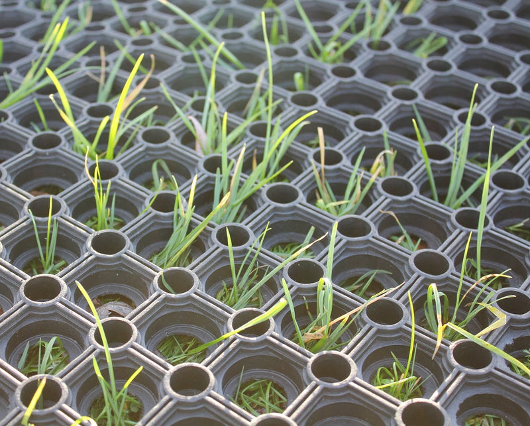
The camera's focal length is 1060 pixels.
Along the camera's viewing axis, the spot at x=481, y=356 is 52.7 cm out.
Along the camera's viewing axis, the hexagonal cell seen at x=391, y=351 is 53.6 cm out.
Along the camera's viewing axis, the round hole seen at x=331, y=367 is 52.2 cm out.
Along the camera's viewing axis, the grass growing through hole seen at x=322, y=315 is 53.9 cm out.
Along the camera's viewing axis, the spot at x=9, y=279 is 55.2 cm out.
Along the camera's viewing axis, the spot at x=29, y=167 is 63.7 cm out.
